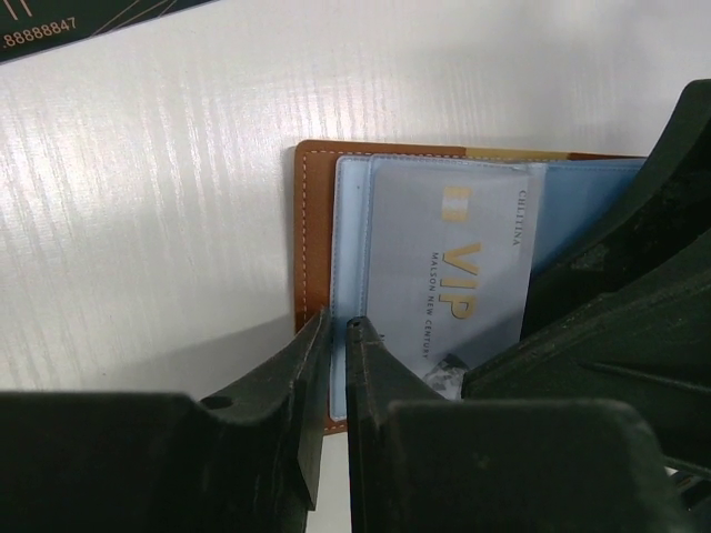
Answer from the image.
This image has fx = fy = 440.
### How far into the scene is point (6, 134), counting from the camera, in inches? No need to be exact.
About 4 in

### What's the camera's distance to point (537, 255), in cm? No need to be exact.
About 15 cm

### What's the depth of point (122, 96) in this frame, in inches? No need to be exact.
About 5 in

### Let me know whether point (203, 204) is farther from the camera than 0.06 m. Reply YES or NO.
YES

